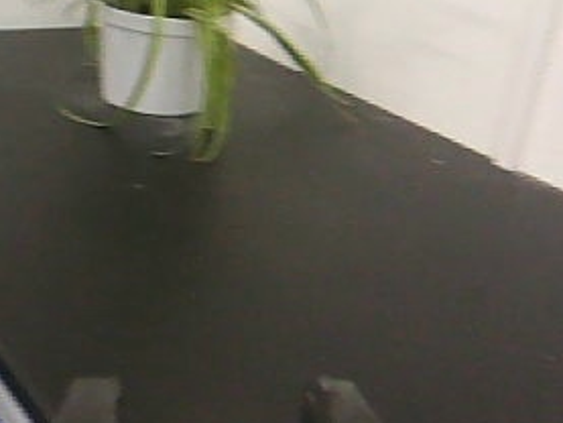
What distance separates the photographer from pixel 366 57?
57.20 inches

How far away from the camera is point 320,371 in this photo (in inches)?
29.44

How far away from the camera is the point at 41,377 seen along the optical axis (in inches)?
27.30

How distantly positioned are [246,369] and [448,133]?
690 millimetres

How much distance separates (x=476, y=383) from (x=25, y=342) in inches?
13.51

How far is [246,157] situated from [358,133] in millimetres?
206

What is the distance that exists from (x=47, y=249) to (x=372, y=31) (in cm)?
71.4

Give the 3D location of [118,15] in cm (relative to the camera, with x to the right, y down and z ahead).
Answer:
(-20.0, -24.2, 121.9)

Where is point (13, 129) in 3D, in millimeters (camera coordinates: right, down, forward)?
(-311, -96, 1141)

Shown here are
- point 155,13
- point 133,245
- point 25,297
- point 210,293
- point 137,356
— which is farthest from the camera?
point 155,13

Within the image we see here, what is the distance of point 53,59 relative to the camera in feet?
4.71

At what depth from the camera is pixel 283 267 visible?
0.92 m

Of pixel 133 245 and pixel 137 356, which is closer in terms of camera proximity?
pixel 137 356

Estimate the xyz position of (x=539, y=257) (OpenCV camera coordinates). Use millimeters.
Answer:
(256, 46, 1016)

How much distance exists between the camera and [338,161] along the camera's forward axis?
1195 mm

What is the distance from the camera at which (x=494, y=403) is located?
75.7cm

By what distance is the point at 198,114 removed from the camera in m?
1.28

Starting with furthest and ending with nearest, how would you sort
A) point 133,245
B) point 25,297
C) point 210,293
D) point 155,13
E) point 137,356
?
1. point 155,13
2. point 133,245
3. point 210,293
4. point 25,297
5. point 137,356

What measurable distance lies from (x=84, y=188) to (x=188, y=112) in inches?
11.38

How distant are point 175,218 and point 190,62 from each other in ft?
1.05

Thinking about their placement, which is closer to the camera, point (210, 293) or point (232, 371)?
point (232, 371)

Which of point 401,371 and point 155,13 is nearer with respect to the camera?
point 401,371

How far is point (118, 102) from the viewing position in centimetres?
127.9
